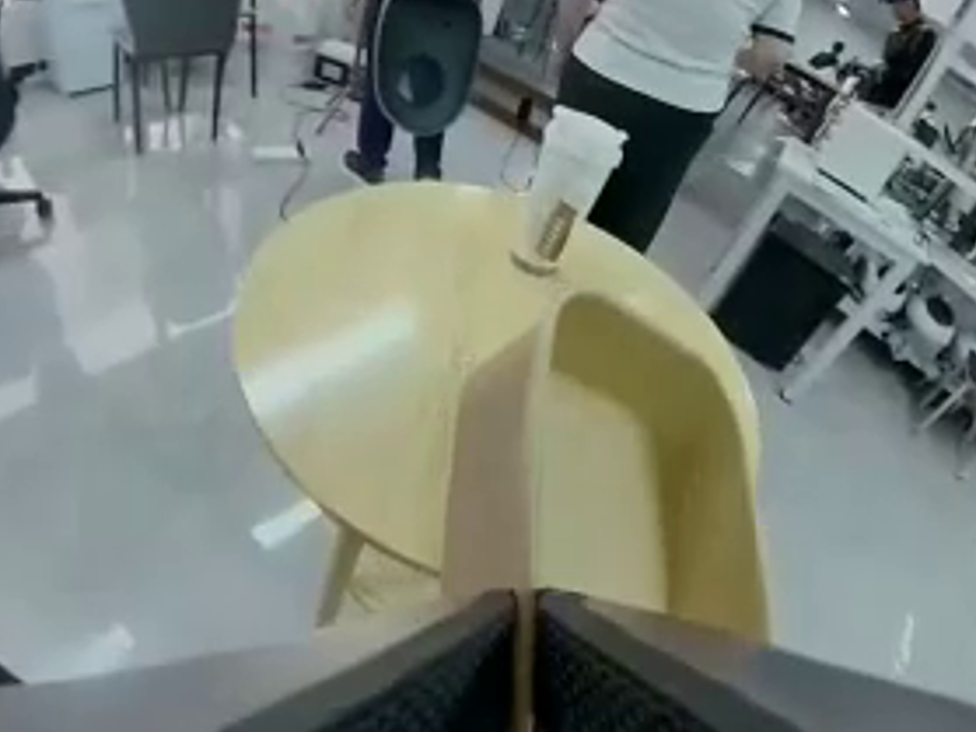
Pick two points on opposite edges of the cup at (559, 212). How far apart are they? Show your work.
Actual span ≈ 18.6 cm
Edges: (540, 270), (591, 117)
Span in pixels = √((591 − 540)² + (270 − 117)²) = 161 px
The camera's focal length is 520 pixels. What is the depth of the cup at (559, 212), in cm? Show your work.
Depth = focal length × actual span ÷ span in pixels = 520 × 18.6 ÷ 161 = 60.1 cm
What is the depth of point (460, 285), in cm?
60.0
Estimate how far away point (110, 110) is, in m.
1.90
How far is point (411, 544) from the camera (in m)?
0.36
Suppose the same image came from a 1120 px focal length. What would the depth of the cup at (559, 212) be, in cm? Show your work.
Depth = focal length × actual span ÷ span in pixels = 1120 × 18.6 ÷ 161 = 129.4 cm
